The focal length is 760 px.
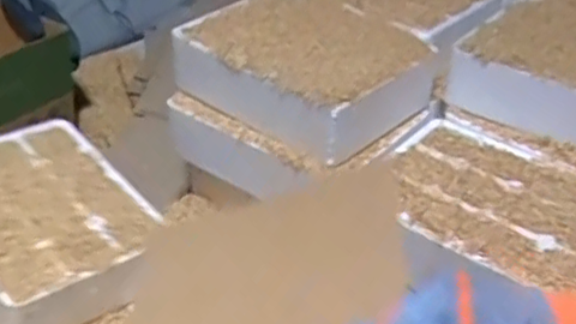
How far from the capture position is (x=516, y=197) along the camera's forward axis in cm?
72.9

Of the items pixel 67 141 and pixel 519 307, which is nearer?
pixel 519 307

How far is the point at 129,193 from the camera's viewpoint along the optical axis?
2.653ft

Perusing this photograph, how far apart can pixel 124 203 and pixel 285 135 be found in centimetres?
18.3

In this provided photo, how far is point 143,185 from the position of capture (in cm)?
105.0

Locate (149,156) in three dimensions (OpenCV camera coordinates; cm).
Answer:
(-19.5, -0.8, 106.8)

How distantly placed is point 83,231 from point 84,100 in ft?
1.61

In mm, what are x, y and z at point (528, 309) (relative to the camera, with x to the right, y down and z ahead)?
(89, 55, 284)

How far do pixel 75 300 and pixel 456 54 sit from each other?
468mm

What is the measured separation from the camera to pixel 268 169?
2.591ft

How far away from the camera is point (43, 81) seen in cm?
110.6

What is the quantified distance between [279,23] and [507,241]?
13.88 inches

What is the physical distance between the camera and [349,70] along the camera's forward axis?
76.5 cm

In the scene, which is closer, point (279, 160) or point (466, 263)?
point (466, 263)

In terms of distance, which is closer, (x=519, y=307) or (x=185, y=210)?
(x=519, y=307)

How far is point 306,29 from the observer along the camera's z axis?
32.89 inches

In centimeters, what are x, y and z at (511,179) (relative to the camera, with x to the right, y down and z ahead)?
(22.3, 1.7, 76.2)

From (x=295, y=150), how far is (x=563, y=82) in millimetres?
279

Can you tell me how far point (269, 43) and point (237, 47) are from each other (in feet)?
0.12

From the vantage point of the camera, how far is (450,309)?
0.28m

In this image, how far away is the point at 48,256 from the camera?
722mm

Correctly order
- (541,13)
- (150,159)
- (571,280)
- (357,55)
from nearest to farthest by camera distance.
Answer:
(571,280) → (357,55) → (541,13) → (150,159)

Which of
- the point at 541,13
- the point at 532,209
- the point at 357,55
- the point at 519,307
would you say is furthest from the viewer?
the point at 541,13
